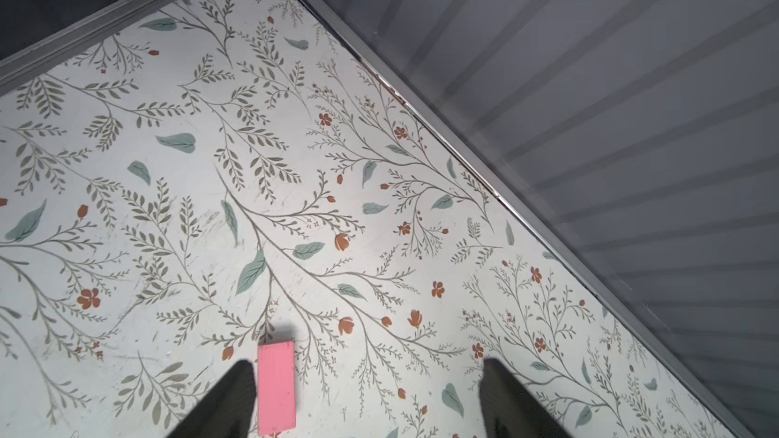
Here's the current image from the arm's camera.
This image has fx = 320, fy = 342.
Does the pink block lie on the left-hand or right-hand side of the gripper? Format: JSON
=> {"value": "left"}
